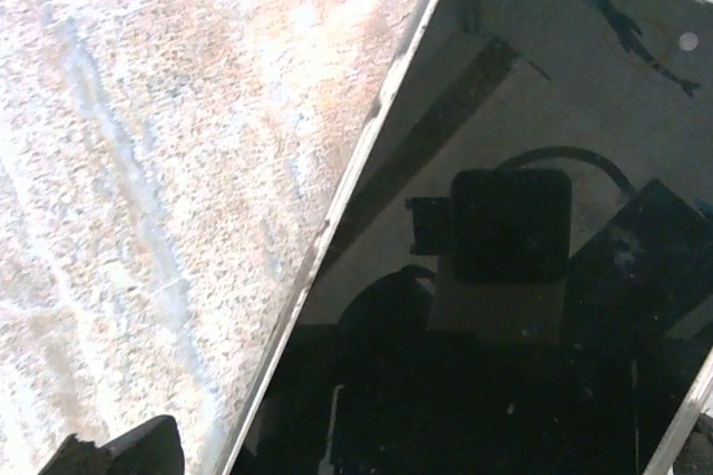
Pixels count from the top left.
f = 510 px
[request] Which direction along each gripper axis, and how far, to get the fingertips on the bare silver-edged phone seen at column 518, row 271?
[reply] Right: 1.5 centimeters, then up: 3.2 centimeters, then forward: 1.0 centimeters.
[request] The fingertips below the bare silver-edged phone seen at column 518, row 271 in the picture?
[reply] Yes.
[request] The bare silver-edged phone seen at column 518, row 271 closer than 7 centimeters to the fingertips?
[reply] Yes.
